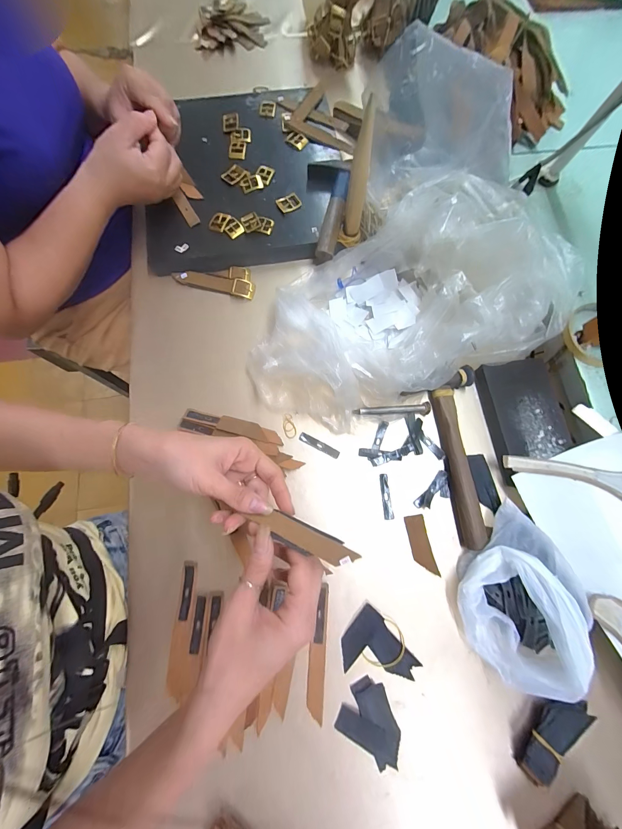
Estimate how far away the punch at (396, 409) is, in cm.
38.0
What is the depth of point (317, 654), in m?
0.319
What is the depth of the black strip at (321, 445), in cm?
37.3
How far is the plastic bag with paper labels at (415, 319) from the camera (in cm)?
35.9
